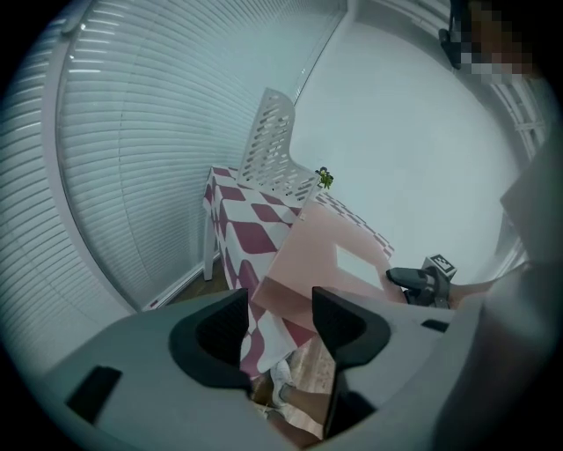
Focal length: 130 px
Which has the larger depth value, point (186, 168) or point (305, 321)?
It would be point (186, 168).

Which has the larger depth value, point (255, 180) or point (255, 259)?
It would be point (255, 180).

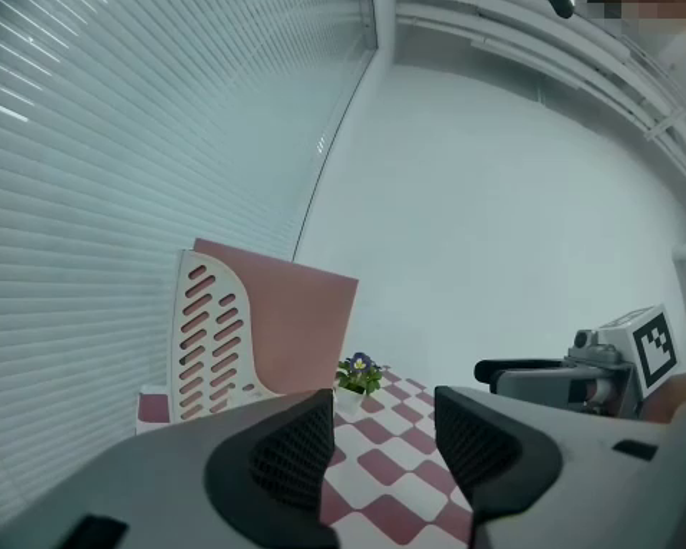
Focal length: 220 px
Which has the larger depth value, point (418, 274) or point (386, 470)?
It would be point (418, 274).

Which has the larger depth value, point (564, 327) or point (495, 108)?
It would be point (495, 108).

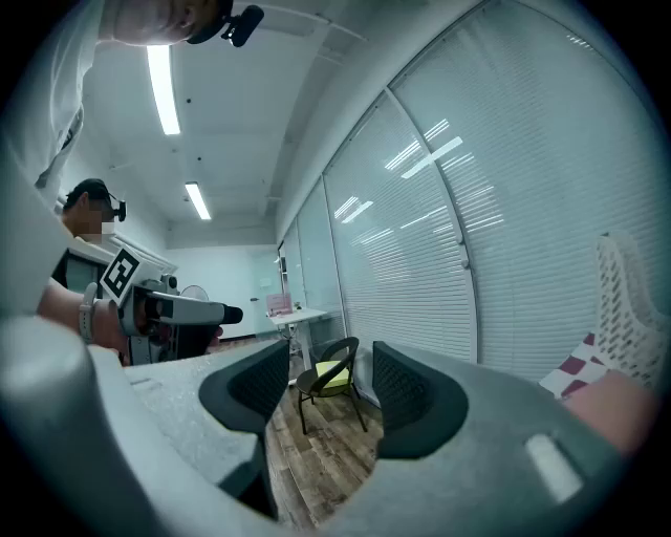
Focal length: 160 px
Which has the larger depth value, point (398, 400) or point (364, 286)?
It would be point (364, 286).

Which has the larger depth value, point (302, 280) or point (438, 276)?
It would be point (302, 280).

